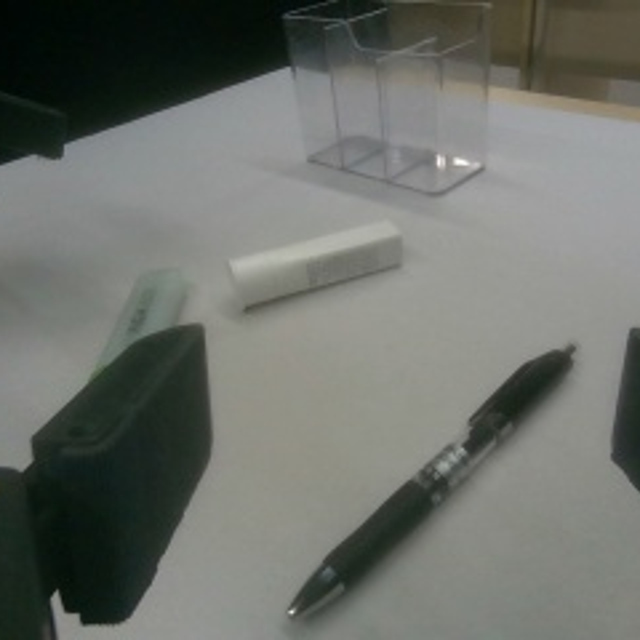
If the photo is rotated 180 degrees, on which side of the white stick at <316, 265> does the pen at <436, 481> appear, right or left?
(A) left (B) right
A
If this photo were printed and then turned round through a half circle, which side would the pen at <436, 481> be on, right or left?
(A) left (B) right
A
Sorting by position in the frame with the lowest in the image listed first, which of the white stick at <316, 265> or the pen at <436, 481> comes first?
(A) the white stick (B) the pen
B
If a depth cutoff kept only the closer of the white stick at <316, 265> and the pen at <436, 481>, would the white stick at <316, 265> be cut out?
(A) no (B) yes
B
